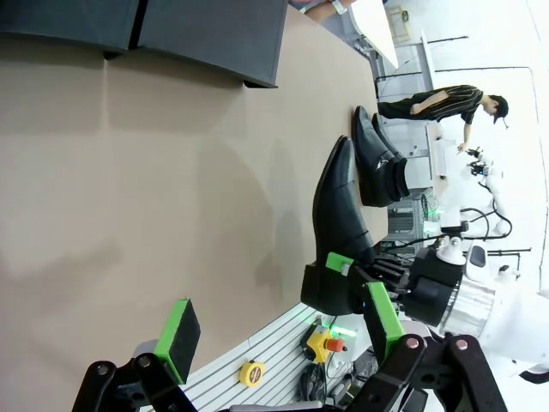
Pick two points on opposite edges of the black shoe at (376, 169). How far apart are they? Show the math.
Actual span ≈ 22.8 cm
Endpoints: (370, 122), (382, 206)
Span in the image = √((382 − 370)² + (206 − 122)²) = 85 px
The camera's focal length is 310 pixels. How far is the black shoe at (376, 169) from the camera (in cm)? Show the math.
Distance = focal length × actual span ÷ span in the image = 310 × 22.8 ÷ 85 = 83.2 cm
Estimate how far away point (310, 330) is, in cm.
84.5
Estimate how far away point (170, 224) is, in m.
0.339
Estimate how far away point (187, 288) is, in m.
0.355
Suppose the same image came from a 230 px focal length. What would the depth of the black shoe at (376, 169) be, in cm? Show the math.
Distance = focal length × actual span ÷ span in the image = 230 × 22.8 ÷ 85 = 61.7 cm
